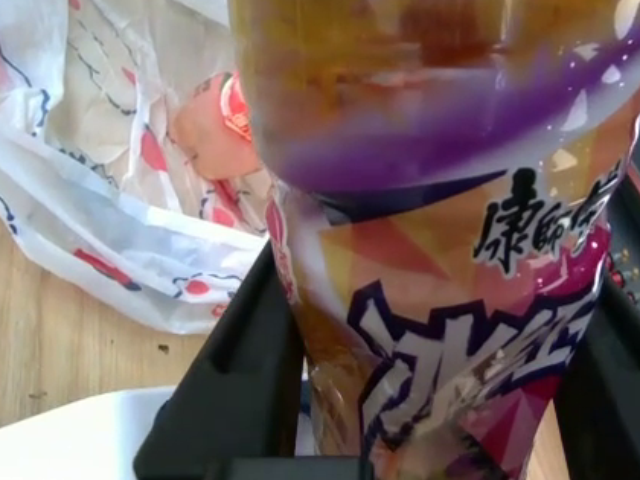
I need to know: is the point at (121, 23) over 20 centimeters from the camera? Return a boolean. true
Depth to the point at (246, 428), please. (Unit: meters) The depth is 0.073 meters.
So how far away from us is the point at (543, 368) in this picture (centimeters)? I'd estimate 7.9 centimeters.
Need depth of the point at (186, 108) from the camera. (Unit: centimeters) Close to 34.2 centimeters.
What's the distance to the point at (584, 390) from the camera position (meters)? Approximately 0.079 meters.
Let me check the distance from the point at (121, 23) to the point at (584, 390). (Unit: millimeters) Around 360 millimeters.
